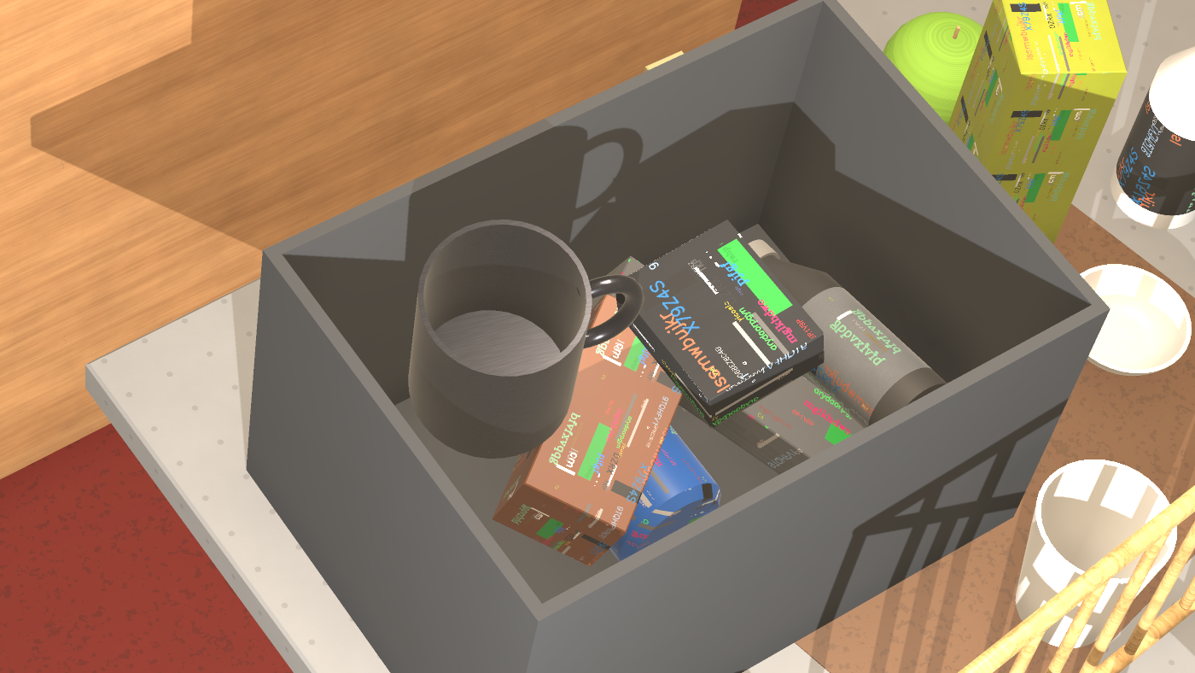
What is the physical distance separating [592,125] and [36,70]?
1.770ft

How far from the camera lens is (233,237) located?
96.80 inches

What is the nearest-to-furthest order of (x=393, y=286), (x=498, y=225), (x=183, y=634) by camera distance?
(x=498, y=225) < (x=393, y=286) < (x=183, y=634)

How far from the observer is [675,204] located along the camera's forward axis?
1.891 meters

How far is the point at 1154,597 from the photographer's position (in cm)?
177.8

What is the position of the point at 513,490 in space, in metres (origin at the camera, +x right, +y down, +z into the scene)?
(-0.046, 0.085, 1.730)

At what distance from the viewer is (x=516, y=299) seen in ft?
5.640

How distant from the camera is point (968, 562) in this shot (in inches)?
73.36

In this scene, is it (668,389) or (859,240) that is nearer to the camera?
(668,389)

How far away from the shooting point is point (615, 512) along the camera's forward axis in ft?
5.606

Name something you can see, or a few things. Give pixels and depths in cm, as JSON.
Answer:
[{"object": "box", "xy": [1040, 99], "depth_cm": 186.9}]

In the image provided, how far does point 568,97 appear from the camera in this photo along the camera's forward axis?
262.9 cm

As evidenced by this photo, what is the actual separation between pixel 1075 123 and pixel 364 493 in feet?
1.679

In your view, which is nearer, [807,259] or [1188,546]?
[1188,546]

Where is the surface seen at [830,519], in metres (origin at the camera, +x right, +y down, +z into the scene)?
(0.126, 0.099, 1.693)

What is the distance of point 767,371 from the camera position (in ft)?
5.546

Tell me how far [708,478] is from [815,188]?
0.701ft

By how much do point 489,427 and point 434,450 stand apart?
0.195 meters
